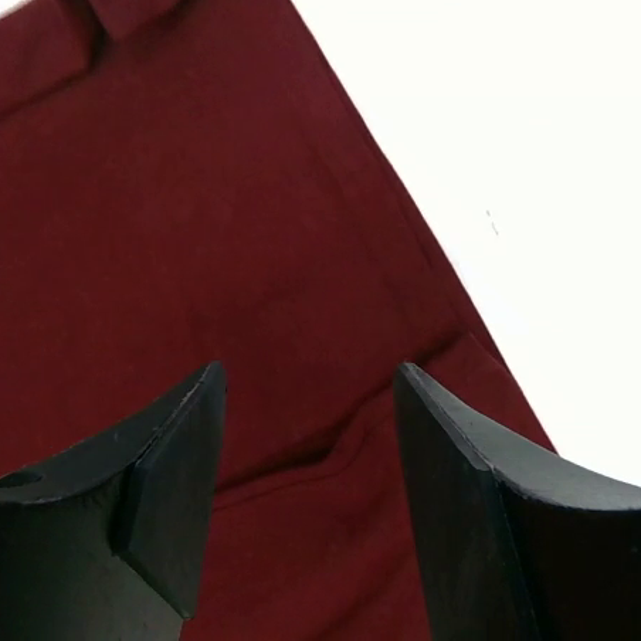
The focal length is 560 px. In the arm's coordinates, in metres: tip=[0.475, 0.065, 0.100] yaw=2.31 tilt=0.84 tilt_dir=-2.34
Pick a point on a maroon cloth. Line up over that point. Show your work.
Maroon cloth: pixel (134, 187)
Going straight down, the gripper lands at: (326, 345)
Error right in the image ≈ -0.079 m
Error up in the image ≈ 0.065 m
Image right, in the arm's axes = (cos(yaw), sin(yaw)) = (cos(2.31), sin(2.31)) = (-0.674, 0.739)
Image up, in the arm's axes = (-sin(yaw), cos(yaw)) = (-0.739, -0.674)
Move = error right × image right + error up × image up = -0.079 × (-0.674, 0.739) + 0.065 × (-0.739, -0.674) = (0.005, -0.102) m
Target = tip + move = (0.475, 0.065) + (0.005, -0.102) = (0.480, -0.037) m
Distance to move = √(0.005² + (-0.102)²) = 0.102 m
Already lined up (within 0.02 m)? 0.102 ≥ 0.02, so no
